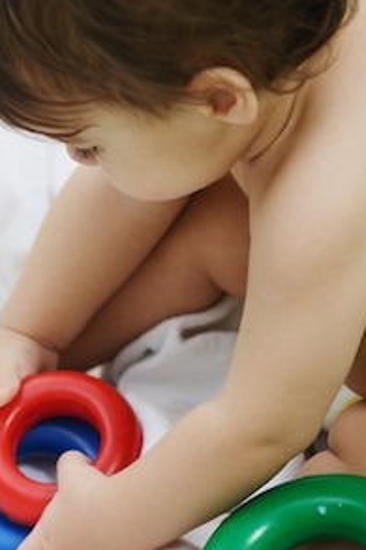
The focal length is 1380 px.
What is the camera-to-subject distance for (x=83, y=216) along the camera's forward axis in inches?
41.8

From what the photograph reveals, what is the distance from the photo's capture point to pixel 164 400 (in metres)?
1.09

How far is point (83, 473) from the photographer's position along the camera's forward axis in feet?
3.09

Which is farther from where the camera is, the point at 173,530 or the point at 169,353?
the point at 169,353

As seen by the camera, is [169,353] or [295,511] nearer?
[295,511]

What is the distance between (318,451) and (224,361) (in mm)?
106

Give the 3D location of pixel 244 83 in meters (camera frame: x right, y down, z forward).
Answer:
(0.03, -0.11, 0.78)

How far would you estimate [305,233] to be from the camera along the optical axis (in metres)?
0.81

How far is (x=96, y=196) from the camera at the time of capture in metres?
1.06

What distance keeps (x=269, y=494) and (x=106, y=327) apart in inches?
10.9

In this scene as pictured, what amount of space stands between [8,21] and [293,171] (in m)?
0.19

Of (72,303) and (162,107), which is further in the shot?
(72,303)

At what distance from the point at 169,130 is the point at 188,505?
243 mm

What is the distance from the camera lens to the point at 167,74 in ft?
2.49

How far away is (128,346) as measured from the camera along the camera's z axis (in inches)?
44.6

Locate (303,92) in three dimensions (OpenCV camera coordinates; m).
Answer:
(0.07, -0.11, 0.85)

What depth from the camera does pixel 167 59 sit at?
2.47ft

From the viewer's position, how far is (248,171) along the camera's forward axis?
874 mm

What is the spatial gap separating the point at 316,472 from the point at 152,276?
0.22 meters

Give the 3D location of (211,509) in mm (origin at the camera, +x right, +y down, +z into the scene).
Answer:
(18, 151, 886)

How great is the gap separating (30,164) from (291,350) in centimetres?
55
